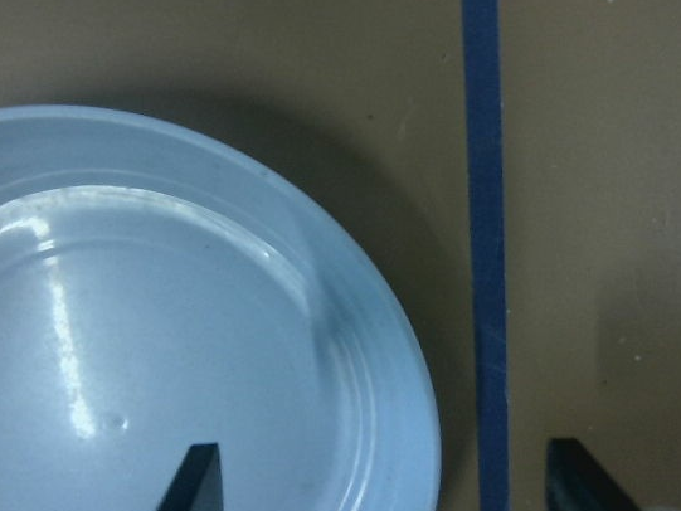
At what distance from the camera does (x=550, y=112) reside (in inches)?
6.43

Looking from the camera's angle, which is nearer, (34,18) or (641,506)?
(34,18)

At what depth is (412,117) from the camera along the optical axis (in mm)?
164

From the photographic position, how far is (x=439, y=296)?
17.8 centimetres

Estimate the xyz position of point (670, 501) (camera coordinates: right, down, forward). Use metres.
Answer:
(0.109, 0.082, 0.194)

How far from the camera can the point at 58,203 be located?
16.7 cm

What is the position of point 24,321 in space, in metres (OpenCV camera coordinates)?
(-0.097, 0.020, 0.178)

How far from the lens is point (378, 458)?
0.18m

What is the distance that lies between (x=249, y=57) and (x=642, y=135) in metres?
0.11

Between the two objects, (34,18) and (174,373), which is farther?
(174,373)

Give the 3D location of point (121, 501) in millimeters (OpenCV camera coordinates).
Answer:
(-72, 81, 194)

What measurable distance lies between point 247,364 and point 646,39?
147 mm

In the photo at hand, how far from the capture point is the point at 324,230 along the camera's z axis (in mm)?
155

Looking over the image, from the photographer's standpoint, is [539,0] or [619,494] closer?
[619,494]

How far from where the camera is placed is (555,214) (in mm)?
171

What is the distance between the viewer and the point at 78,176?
162mm

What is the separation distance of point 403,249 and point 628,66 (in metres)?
0.08

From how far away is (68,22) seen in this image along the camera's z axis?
16.0 centimetres

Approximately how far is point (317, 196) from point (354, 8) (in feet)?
0.17

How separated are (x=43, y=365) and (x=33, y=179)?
0.06 meters

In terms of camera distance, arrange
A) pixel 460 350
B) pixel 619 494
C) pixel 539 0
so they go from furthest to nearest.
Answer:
pixel 460 350, pixel 539 0, pixel 619 494

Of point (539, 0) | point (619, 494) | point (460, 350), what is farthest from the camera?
point (460, 350)

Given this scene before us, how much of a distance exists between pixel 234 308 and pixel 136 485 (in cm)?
7.1
